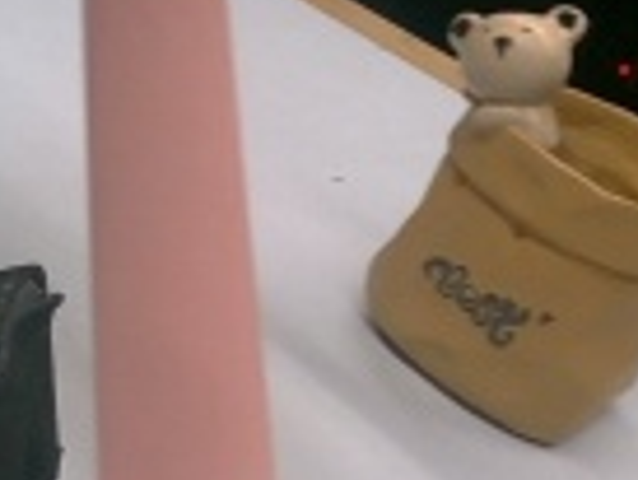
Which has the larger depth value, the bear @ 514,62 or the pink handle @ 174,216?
I think the bear.
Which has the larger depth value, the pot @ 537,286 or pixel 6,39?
I think pixel 6,39.
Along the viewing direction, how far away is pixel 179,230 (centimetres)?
That's 15.9 cm.
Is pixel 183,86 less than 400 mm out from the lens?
yes
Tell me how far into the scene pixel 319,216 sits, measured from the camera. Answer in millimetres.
361 mm from the camera.
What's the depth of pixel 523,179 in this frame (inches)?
It's about 10.1 in away.
